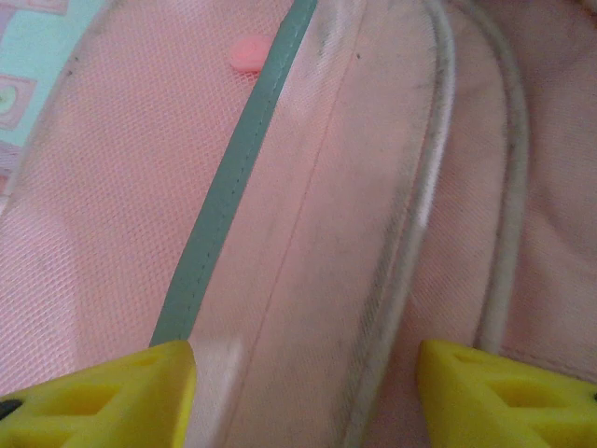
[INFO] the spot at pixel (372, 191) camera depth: 109 mm
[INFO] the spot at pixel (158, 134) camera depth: 127 mm
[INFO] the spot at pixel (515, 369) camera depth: 73 mm
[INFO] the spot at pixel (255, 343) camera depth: 104 mm
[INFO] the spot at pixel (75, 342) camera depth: 115 mm
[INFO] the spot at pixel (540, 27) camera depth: 116 mm
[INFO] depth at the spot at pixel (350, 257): 106 mm
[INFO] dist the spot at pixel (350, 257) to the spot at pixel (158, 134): 79 mm
